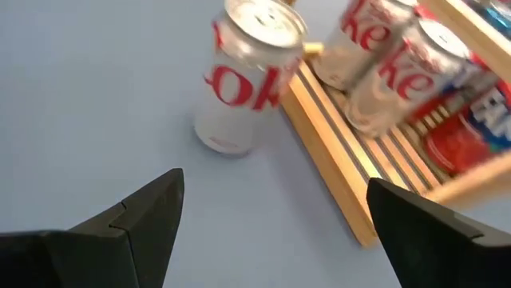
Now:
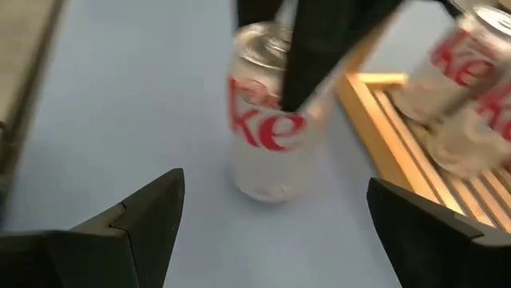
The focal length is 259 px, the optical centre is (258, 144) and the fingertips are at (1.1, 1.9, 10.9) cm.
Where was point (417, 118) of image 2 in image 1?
[334, 83]
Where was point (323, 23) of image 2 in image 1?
out of view
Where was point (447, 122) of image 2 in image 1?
[359, 85]
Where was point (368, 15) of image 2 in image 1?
out of view
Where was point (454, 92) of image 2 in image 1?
[361, 56]
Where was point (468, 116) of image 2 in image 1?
[374, 78]
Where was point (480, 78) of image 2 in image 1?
[380, 42]
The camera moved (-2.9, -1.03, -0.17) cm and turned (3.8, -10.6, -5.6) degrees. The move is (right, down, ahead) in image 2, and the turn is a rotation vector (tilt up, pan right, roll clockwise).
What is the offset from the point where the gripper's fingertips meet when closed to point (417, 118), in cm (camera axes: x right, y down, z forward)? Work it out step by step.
In image 1: (334, 83)
Lens distortion: small, but there's too little parallax to triangulate reliably
Depth ≈ 30.3 cm
Right of the camera ≈ 18.8 cm
Down from the camera ≈ -3.1 cm
From the fingertips = (right, down, depth) − fingertips = (18.8, -3.1, 30.3) − (1.1, 1.9, 10.9) = (17.7, -5.0, 19.4) cm
Between the fingers? no
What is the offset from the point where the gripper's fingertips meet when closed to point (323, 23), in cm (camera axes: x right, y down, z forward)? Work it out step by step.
In image 1: out of view, so can't triangulate
Depth ≈ 10.6 cm
Right of the camera = (x − centre x) × depth ÷ focal length = (323 − 258) × 10.6 ÷ 259 = 2.7 cm
Down from the camera = (y − centre y) × depth ÷ focal length = (23 − 144) × 10.6 ÷ 259 = -5.0 cm
From the fingertips = (right, down, depth) − fingertips = (2.7, -5.0, 10.6) − (1.1, 1.9, 10.9) = (1.6, -6.9, -0.3) cm
Between the fingers? no
